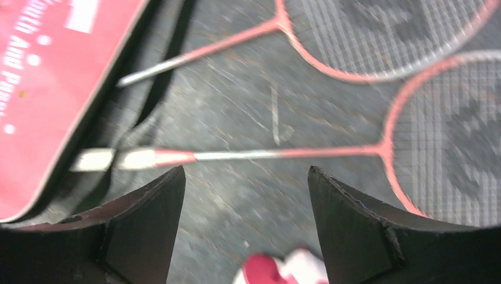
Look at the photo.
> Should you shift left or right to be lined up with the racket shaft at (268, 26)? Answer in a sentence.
To center on the racket shaft at (268, 26), the arm must translate right.
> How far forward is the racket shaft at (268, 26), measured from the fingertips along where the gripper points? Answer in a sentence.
Measured along the approach axis, the fingertips are short of the racket shaft at (268, 26) by 206 millimeters.
